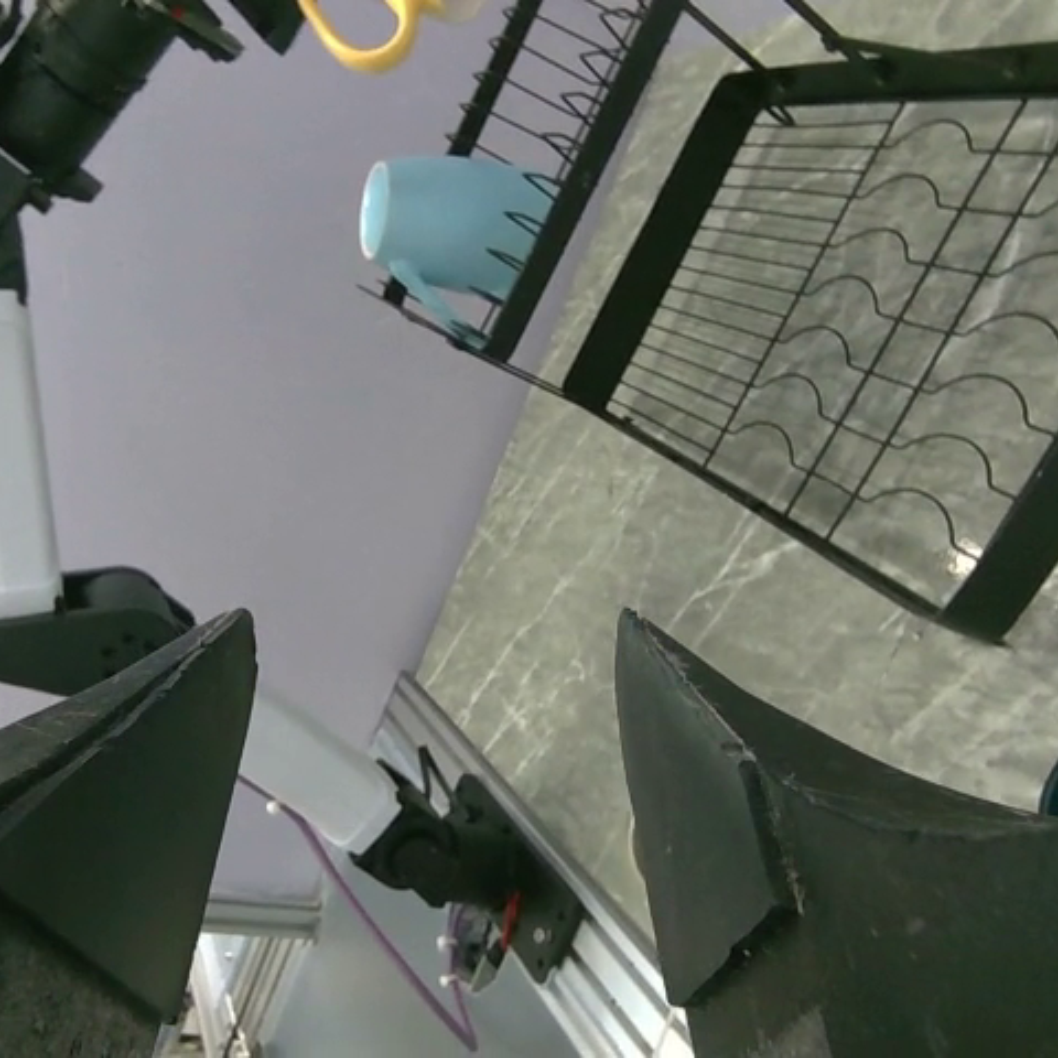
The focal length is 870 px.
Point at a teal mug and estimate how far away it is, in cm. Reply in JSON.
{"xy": [448, 221], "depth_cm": 49.8}
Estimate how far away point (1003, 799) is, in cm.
41.7
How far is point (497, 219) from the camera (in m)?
0.490
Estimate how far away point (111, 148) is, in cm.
72.5
